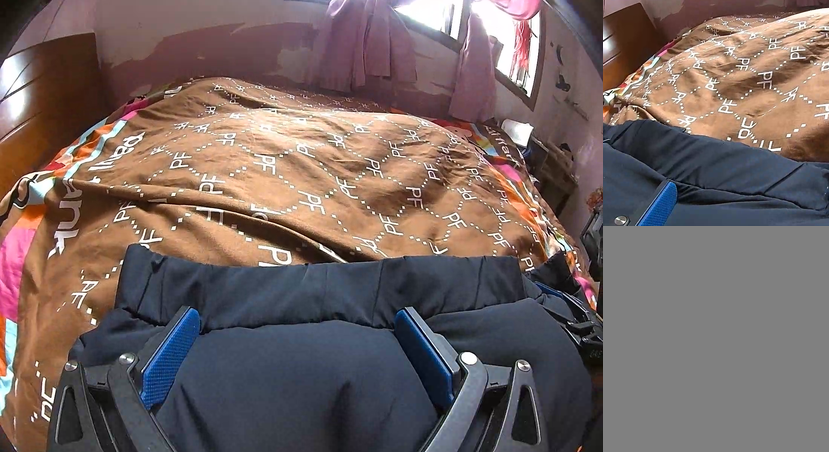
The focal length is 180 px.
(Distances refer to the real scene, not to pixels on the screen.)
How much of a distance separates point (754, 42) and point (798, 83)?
0.578 feet

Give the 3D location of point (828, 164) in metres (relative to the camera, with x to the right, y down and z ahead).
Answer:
(0.085, 0.039, 0.112)

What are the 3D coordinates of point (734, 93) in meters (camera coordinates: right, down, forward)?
(0.031, -0.033, 0.295)

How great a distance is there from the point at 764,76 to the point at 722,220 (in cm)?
23.1

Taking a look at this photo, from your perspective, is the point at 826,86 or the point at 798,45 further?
the point at 798,45

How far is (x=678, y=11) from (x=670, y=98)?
110.6cm

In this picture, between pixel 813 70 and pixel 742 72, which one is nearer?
pixel 813 70

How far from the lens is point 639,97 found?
407 millimetres

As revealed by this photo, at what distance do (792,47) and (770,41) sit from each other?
0.200 ft

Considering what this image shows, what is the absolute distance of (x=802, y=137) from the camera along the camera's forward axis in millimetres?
144

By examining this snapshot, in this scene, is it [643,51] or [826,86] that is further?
[643,51]

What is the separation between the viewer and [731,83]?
0.308m

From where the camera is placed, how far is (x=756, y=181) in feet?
0.391

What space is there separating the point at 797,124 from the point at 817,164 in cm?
5.1

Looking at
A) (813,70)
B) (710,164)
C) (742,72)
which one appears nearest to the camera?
(710,164)

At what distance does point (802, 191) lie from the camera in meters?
0.101

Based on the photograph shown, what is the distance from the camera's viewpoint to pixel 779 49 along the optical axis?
29.7 centimetres

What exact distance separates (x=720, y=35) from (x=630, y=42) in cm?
76.9

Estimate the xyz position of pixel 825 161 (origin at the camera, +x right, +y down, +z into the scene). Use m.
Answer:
(0.089, 0.039, 0.121)

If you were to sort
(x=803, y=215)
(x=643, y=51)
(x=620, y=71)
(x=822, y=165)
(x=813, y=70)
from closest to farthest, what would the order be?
1. (x=803, y=215)
2. (x=822, y=165)
3. (x=813, y=70)
4. (x=620, y=71)
5. (x=643, y=51)

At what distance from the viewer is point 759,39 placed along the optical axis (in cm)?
35.0

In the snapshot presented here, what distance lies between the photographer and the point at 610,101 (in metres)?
0.607

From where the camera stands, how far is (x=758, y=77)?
0.926 ft
